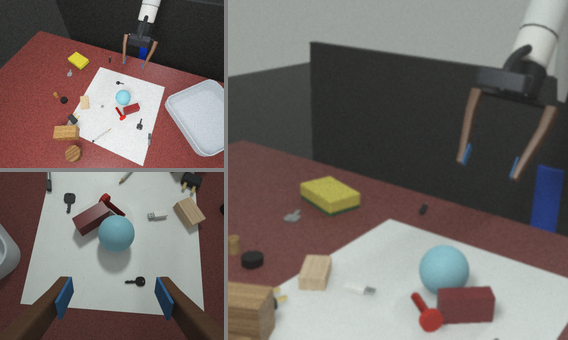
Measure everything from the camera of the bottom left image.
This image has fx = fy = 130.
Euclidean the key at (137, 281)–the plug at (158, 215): 15.0 centimetres.
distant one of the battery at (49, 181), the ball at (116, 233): The battery.
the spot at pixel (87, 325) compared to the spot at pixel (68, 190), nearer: The spot at pixel (87, 325).
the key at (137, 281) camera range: 25.7 centimetres.
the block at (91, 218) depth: 24.4 centimetres.
